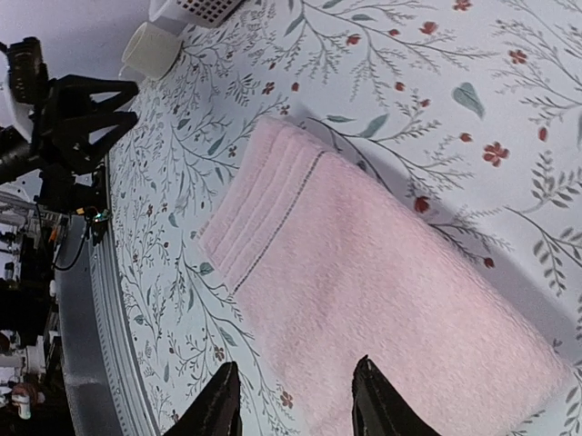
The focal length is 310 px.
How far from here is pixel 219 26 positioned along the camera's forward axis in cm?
43.5

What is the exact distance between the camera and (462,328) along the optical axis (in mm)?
140

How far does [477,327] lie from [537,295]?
4.6 cm

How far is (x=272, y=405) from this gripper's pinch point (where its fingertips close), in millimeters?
171

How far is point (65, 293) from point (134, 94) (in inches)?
29.65

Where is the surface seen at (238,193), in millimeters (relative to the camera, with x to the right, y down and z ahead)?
(-49, -21, 279)

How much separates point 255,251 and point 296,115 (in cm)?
13.0

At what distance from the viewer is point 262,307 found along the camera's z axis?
23.2 centimetres

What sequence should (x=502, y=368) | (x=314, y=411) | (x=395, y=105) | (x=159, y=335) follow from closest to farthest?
(x=502, y=368) → (x=314, y=411) → (x=395, y=105) → (x=159, y=335)

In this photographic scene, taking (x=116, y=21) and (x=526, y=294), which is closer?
(x=526, y=294)

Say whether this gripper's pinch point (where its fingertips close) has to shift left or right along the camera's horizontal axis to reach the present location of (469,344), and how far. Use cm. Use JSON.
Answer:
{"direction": "right", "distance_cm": 9.2}

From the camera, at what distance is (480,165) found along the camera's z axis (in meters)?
0.17

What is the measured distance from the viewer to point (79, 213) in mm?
514

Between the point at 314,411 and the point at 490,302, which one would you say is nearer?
the point at 490,302

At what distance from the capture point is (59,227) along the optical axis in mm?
820

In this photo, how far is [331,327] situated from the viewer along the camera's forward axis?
0.639 ft

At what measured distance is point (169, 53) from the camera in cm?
49.4

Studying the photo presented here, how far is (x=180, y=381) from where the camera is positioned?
305mm

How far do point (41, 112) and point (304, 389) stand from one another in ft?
1.07

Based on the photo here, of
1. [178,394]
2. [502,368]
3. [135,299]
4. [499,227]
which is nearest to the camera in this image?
[502,368]

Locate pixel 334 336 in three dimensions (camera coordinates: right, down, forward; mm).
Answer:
(27, 79, 192)

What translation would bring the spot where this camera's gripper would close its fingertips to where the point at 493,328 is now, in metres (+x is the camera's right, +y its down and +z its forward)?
(0.100, 0.004, 0.033)

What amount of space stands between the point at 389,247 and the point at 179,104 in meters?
0.40

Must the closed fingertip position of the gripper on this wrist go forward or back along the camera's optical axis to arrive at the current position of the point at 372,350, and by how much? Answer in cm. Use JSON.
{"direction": "forward", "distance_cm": 8.1}

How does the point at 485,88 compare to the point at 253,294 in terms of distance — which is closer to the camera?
the point at 485,88

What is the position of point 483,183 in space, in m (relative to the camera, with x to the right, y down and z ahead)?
(0.120, -0.021, 0.168)
